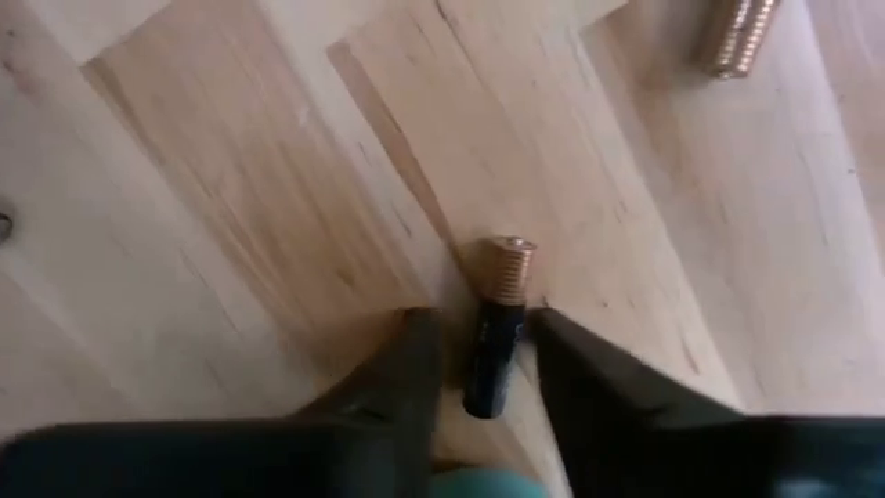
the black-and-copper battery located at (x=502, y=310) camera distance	95 millimetres.
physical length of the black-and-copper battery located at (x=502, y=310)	42 millimetres.
